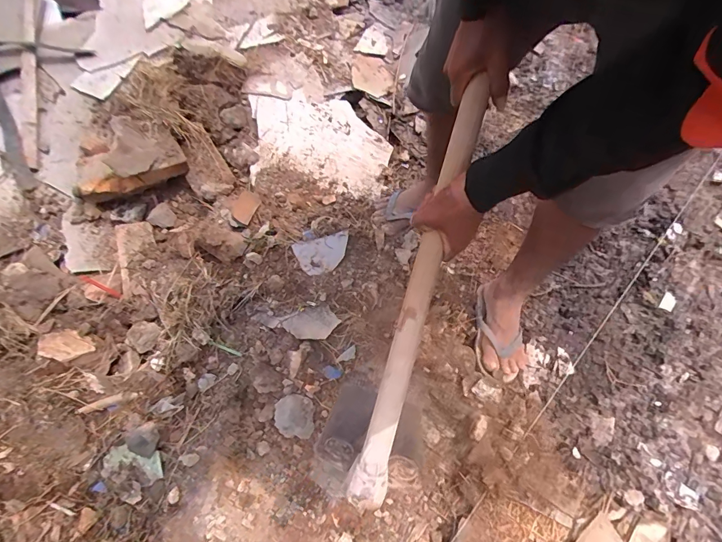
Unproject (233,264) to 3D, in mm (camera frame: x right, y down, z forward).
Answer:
(-325, -16, 994)

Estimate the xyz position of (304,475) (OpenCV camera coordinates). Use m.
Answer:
(-0.131, 0.477, 0.910)

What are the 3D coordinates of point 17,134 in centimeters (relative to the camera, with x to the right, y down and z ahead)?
(-98.8, -39.1, 111.6)

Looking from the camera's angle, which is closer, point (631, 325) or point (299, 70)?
point (631, 325)

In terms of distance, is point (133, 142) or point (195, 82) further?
point (195, 82)

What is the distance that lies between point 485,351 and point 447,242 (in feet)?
1.55

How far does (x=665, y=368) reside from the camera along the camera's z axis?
0.97m

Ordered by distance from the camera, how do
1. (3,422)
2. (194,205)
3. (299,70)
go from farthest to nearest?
(299,70)
(194,205)
(3,422)

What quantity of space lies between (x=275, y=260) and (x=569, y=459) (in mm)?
807

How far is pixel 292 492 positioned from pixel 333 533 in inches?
5.11

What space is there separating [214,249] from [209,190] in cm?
15.3

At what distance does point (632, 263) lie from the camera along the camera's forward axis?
1069 millimetres

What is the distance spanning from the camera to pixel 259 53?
1.26m

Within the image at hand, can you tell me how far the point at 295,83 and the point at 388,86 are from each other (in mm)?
322

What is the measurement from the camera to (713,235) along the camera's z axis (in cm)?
111.4

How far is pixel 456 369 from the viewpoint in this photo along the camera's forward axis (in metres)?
0.91

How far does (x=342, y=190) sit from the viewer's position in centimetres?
113.1

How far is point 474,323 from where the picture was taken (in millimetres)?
982

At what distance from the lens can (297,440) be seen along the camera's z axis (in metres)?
0.94

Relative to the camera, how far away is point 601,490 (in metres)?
0.83

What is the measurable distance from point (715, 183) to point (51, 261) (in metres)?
1.90

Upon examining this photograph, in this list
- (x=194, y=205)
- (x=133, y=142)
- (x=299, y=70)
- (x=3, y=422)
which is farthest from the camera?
(x=299, y=70)

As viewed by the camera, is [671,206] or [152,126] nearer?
[152,126]
